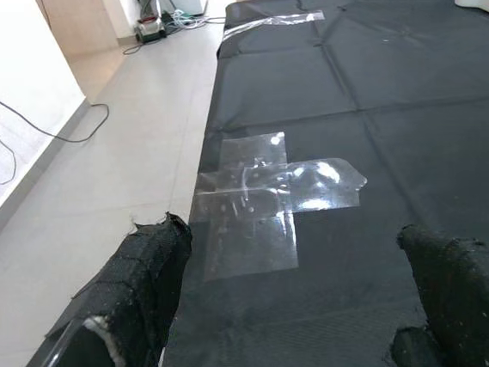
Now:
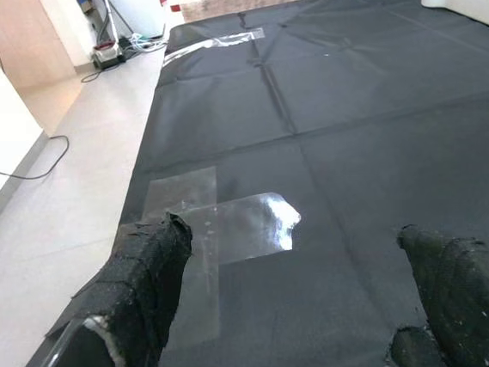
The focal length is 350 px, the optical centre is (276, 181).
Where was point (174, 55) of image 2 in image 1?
[234, 30]
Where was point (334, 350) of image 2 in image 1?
[401, 287]
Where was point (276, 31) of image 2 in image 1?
[335, 14]
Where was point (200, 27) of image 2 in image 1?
[257, 6]
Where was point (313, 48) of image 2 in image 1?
[372, 33]
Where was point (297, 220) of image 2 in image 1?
[363, 182]
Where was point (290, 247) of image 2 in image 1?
[357, 204]
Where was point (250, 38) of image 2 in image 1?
[310, 18]
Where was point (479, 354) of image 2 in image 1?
on the gripper
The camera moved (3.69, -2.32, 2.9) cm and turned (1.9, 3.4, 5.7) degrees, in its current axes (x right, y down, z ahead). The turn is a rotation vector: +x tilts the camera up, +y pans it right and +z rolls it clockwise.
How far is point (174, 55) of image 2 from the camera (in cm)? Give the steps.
In image 1: (234, 30)
Lens distortion: small
Without the rotation = (234, 30) rotated by (-1.9, -3.4, -5.7) degrees = (199, 48)
Disparity in x = 199 - 174 = 25 px
Pixels from centre = 199 - 276 = -77 px
Depth = (focal length · move right - pixels from centre · move ahead) / disparity = (350 · 3.69 - (-77) · 2.9) / 25 = (1291.5 - (-223.3)) / 25 = 1514.8 / 25 = 60.6 cm
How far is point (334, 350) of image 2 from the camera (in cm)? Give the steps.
In image 1: (401, 287)
Lens distortion: small
Without the rotation = (401, 287) rotated by (-1.9, -3.4, -5.7) degrees = (389, 286)
Disparity in y = 286 - 350 = -64 px
Pixels from centre = 286 - 181 = 105 px
Depth = (focal length · move down - pixels from centre · move ahead) / disparity = (350 · (-2.32) - 105 · 2.9) / (-64) = (-812 - 304.5) / (-64) = -1116.5 / (-64) = 17.4 cm
